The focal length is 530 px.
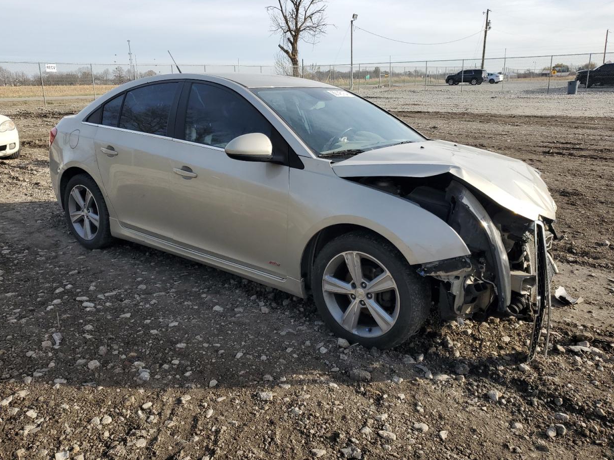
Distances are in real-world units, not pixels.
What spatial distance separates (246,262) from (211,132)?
1.10 meters

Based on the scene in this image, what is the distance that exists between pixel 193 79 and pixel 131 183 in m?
1.10

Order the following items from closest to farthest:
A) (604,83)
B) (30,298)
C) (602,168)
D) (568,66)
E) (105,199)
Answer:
(30,298) < (105,199) < (602,168) < (604,83) < (568,66)

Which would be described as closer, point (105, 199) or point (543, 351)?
point (543, 351)

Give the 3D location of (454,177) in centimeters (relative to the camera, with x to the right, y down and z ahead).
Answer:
(91, -32, 324)

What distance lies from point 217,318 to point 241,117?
1572mm

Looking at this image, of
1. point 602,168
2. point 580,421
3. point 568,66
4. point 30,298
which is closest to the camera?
point 580,421

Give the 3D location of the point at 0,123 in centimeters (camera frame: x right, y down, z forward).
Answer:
(-612, -214, 1044)

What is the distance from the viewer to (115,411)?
2914 millimetres

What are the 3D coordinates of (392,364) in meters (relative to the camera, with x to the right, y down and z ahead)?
(0.55, 0.87, 3.38)

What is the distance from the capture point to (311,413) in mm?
2919

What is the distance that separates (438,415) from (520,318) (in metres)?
1.02

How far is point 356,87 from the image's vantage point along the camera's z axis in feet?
142

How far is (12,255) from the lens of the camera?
5331 mm

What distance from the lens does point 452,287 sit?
123 inches

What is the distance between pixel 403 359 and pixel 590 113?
61.7 ft

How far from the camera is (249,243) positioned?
13.0 ft

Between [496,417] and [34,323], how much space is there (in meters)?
3.25

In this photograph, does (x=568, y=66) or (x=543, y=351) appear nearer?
(x=543, y=351)

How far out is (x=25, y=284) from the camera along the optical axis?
182 inches

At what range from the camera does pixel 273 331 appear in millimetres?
3835

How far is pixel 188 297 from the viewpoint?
4389 mm

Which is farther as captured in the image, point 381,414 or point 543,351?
point 543,351
